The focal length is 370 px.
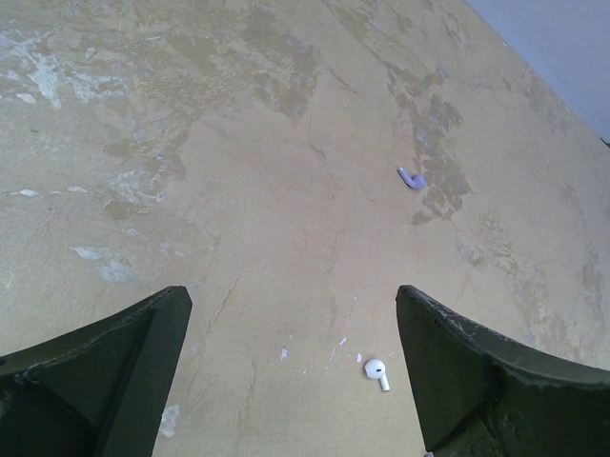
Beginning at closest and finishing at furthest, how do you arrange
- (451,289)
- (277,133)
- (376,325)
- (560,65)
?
(277,133) → (376,325) → (451,289) → (560,65)

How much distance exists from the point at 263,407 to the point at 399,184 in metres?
0.233

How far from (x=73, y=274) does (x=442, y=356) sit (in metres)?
0.194

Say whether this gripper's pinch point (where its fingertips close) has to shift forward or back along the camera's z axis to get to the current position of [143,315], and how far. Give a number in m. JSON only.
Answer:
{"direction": "back", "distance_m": 0.041}

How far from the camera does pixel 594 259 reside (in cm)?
61.1

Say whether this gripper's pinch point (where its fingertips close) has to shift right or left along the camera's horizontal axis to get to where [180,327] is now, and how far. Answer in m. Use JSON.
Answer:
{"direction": "left", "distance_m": 0.040}

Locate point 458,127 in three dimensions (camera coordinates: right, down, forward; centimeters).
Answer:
(17.7, -12.4, 43.8)

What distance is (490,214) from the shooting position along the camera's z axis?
0.449m

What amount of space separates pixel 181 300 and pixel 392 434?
0.254 m

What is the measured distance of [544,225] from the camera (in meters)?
0.526

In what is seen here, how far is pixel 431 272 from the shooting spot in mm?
369

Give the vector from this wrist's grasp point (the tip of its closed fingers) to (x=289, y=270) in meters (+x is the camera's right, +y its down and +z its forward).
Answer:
(-0.007, 0.004, 0.130)

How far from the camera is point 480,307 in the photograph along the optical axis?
408 mm

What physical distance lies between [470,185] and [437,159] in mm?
63

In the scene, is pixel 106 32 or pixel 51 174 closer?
pixel 51 174

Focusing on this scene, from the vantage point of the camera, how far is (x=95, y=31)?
0.741ft

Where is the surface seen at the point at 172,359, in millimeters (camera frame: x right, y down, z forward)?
(-49, 45, 130)

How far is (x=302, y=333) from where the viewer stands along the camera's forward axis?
0.276 meters

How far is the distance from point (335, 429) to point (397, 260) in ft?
0.503

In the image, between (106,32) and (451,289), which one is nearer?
(106,32)

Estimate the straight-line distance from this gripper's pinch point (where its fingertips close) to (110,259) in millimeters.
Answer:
125

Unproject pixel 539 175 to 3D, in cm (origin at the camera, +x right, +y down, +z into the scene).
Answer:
(34.0, -8.3, 54.2)

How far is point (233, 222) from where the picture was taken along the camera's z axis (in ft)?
0.849

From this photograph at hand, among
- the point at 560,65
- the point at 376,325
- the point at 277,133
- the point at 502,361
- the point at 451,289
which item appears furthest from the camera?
the point at 560,65

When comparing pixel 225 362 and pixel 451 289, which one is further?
pixel 451 289

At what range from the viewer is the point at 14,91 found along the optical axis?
0.198 m

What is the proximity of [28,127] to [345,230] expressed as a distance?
224 mm
